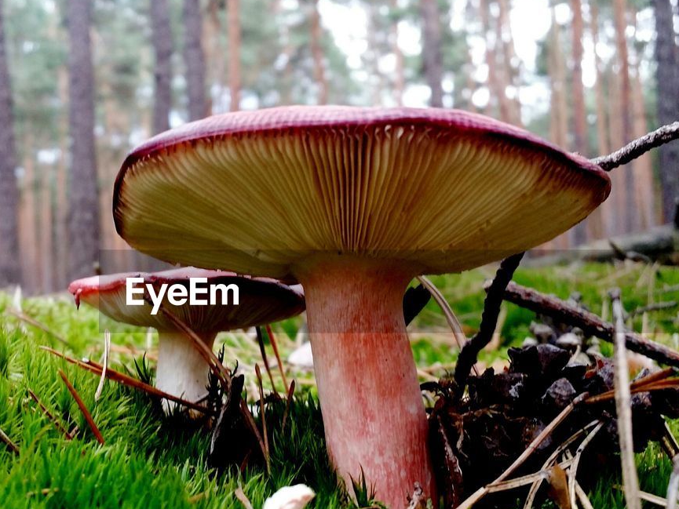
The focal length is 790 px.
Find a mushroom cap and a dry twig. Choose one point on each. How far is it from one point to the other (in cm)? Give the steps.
Mushroom cap: at (347, 190), depth ≈ 16.4 cm
Dry twig: at (629, 455), depth ≈ 12.8 cm
Gap in the image plane ≈ 6.3 cm
Depth gap = 16.4 - 12.8 = 3.6 cm
Straight-line distance = √(gap in the image plane² + depth gap²) = √(6.3² + 3.6²) = 7.3 cm
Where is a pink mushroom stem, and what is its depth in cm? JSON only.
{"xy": [368, 377], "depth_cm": 18.8}
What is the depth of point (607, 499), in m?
0.17
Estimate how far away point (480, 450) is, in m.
0.18
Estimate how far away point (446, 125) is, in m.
0.14
